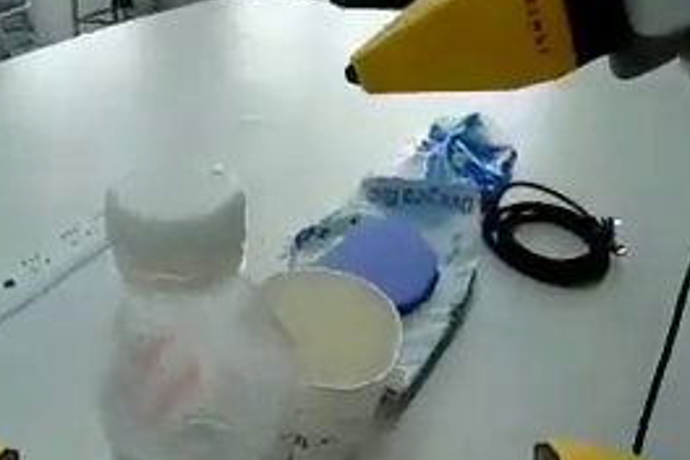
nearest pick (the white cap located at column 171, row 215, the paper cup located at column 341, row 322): white cap
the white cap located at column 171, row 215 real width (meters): 0.030
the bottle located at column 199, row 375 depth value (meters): 0.131
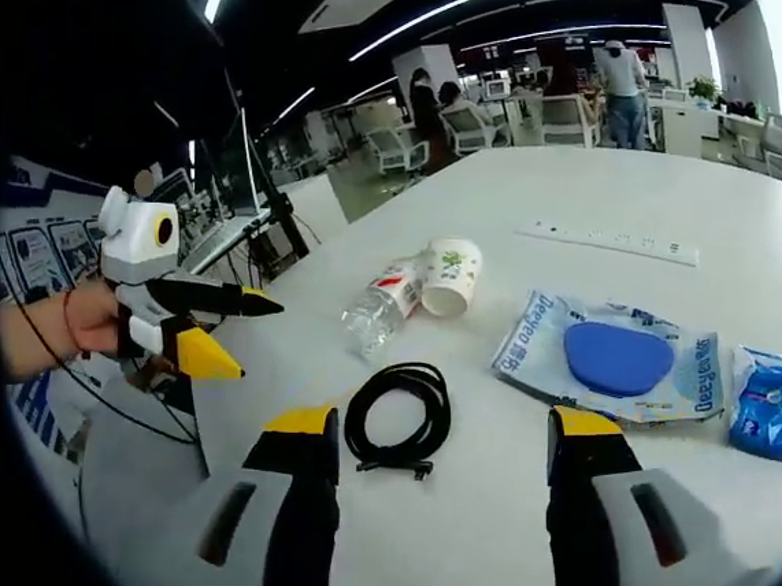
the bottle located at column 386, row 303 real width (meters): 0.060
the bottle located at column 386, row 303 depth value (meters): 0.323
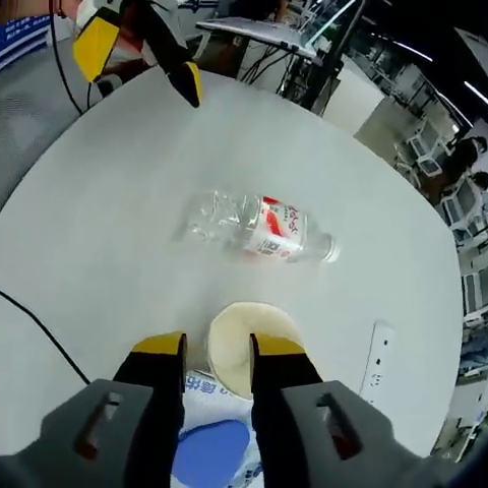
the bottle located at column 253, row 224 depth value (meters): 0.194
